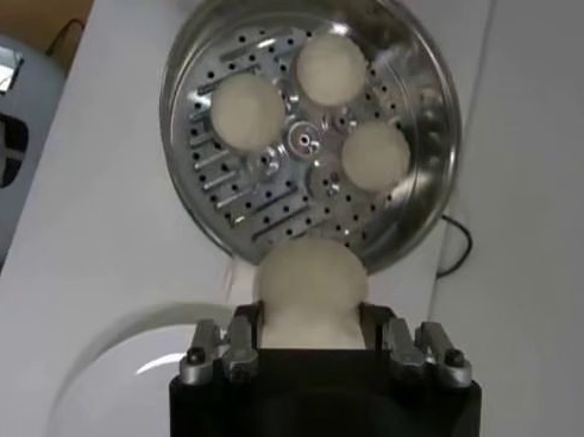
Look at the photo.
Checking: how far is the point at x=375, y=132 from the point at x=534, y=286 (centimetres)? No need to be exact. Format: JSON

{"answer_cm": 46}

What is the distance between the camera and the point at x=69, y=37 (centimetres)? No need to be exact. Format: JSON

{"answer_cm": 121}

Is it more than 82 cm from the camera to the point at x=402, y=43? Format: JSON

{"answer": false}

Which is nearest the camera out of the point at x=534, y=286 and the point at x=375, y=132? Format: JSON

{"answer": "point at x=375, y=132"}

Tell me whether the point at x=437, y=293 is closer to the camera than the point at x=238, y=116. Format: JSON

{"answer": false}

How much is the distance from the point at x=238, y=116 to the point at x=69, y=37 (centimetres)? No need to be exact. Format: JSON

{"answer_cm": 114}

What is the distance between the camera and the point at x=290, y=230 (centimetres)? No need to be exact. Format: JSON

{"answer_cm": 43}

